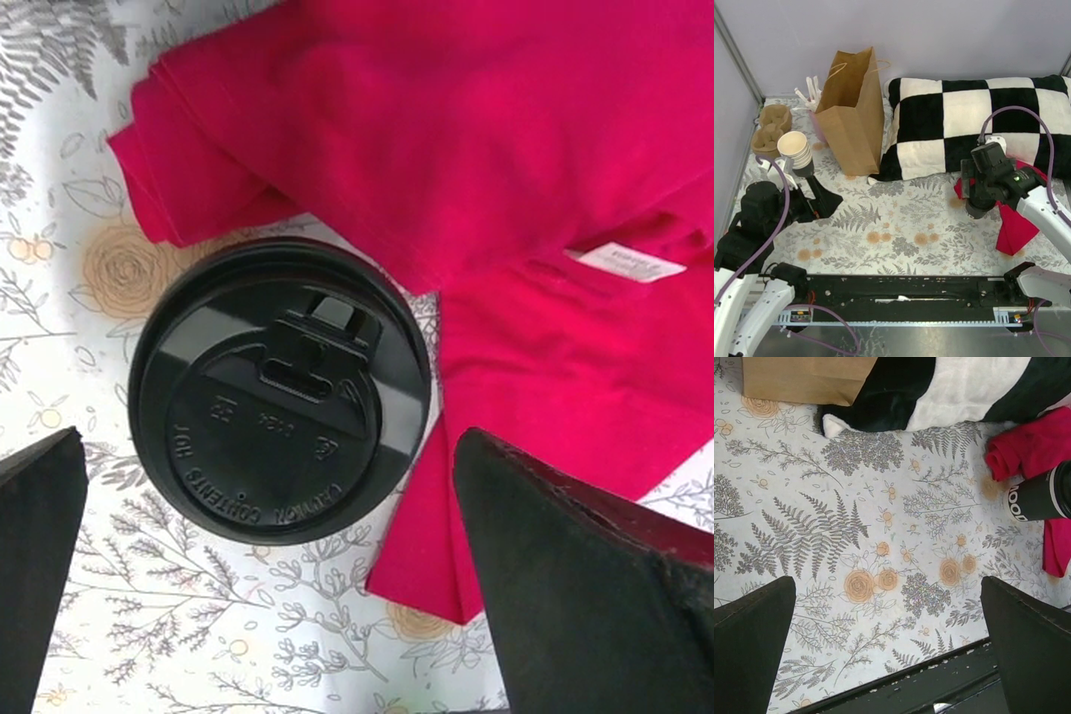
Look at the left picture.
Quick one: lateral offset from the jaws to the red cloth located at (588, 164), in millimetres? right: 101 mm
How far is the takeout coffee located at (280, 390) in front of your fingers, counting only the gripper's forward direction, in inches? 1.0 in
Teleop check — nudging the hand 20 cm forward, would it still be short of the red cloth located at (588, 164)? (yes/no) no
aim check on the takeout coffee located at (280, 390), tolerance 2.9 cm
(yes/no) yes
